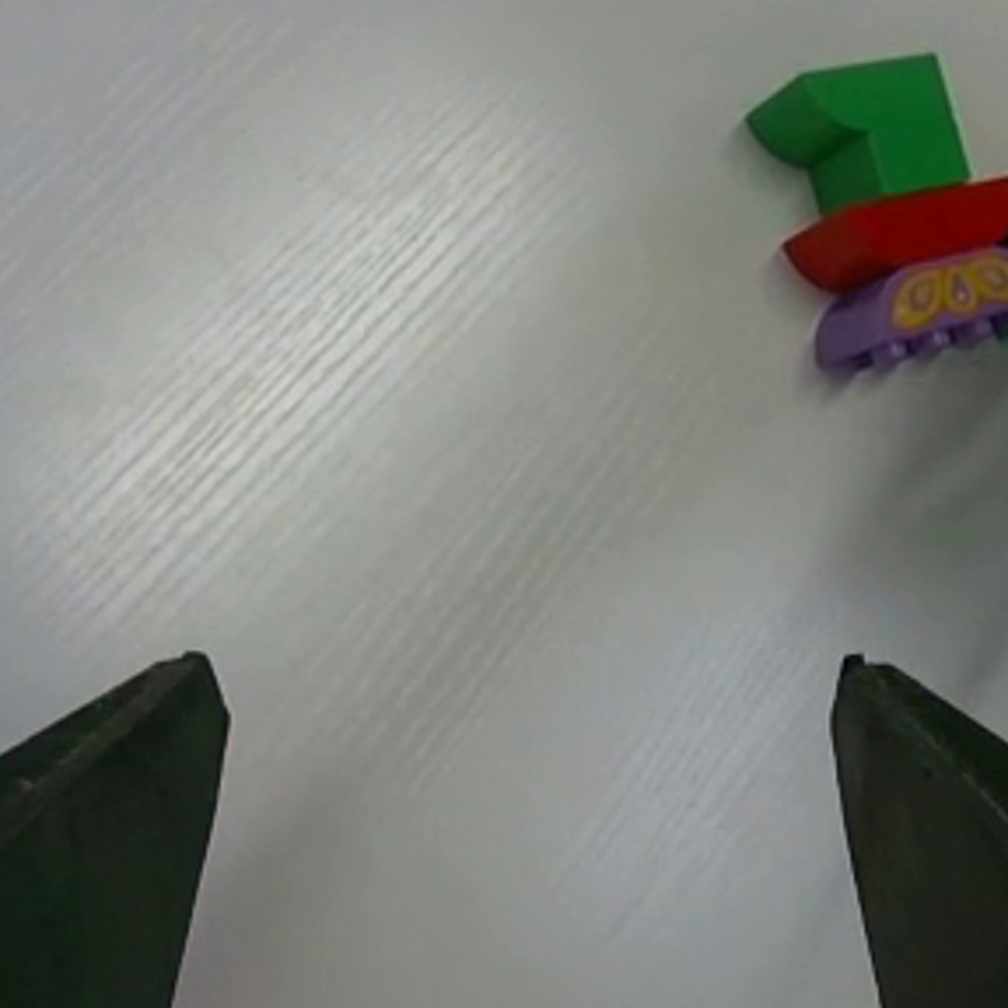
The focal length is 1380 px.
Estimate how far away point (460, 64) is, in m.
0.37
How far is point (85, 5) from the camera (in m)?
0.33
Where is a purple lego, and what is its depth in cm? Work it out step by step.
Position in the image: (971, 295)
Edge pixels: (917, 269), (939, 353)
Size in pixels = sqrt((939 - 917)^2 + (353 - 269)^2) = 87 px
Physical size ≈ 2.5 cm
Distance from the camera = focal length * physical size / size in pixels = 1380 * 2.5 / 87 = 39.7 cm
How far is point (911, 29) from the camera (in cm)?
43.0
